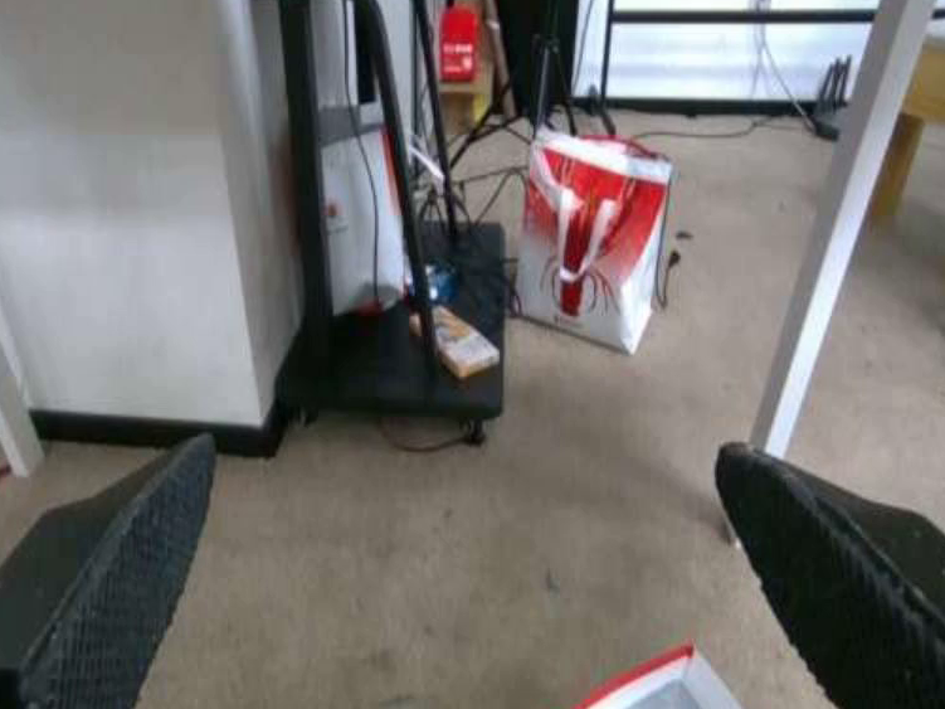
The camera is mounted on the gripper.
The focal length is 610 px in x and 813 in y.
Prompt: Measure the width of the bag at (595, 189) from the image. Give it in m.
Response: 0.3 m

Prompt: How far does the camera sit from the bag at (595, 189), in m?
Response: 1.2 m

